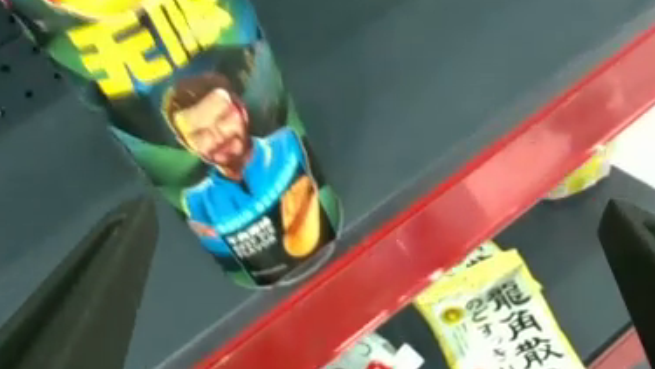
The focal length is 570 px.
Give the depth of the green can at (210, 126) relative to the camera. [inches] 7.8 in
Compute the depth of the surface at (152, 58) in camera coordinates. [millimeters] 179 mm
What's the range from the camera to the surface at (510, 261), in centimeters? 68.1 cm
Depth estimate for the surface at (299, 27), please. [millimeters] 409 mm
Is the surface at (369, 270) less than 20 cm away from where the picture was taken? No
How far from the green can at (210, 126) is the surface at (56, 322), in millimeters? 117 mm
